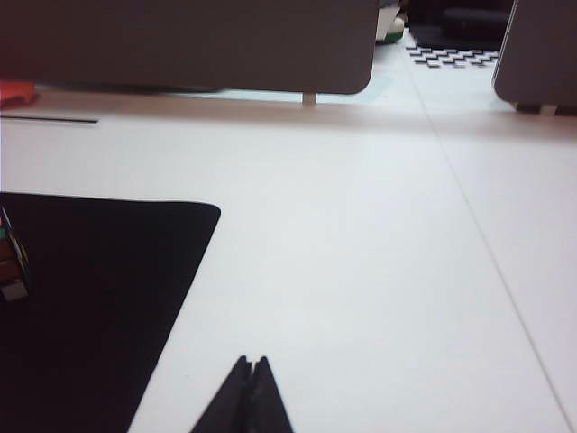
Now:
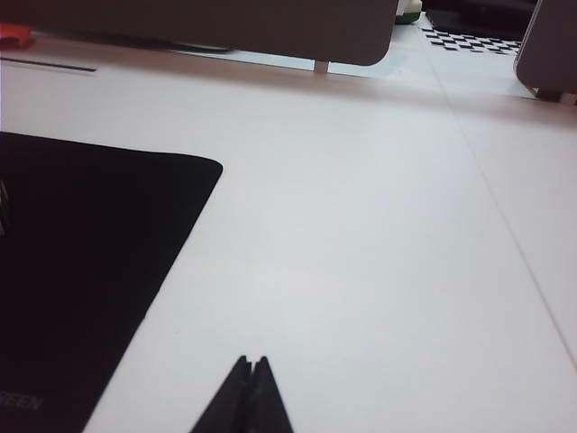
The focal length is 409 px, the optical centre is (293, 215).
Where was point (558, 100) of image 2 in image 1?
[538, 112]
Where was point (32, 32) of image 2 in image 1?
[37, 87]
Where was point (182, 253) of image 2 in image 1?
[187, 299]
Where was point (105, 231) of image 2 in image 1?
[116, 284]
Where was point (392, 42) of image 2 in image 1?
[376, 67]
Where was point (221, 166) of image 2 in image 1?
[219, 209]
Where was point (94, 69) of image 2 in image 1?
[96, 121]
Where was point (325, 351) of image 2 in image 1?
[319, 383]
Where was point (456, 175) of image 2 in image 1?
[439, 199]
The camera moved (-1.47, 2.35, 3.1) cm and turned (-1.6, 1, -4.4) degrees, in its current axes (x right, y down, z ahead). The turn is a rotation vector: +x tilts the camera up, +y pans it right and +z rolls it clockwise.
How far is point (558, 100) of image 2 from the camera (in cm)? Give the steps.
Match in image 1: (538, 112)
Lens distortion: small
Corrected for the turn = (538, 112) rotated by (1.6, -1, 4.4) degrees = (538, 120)
Parallax in x = 538 - 558 = -20 px
Pixels from centre = 538 - 293 = 245 px
Depth = (focal length × move right - pixels from centre × move ahead) / parallax = (409 × (-1.47) - 245 × 3.1) / (-20) = (-601.23 - 759.5) / (-20) = -1360.73 / (-20) = 68.0 cm
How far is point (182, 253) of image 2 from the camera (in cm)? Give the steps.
Match in image 1: (187, 299)
Lens distortion: small
Corrected for the turn = (187, 299) rotated by (1.6, -1, 4.4) degrees = (174, 279)
Parallax in y = 279 - 253 = 26 px
Pixels from centre = 279 - 215 = 64 px
Depth = (focal length × move down - pixels from centre × move ahead) / parallax = (409 × 2.35 - 64 × 3.1) / 26 = (961.15 - 198.4) / 26 = 762.75 / 26 = 29.3 cm
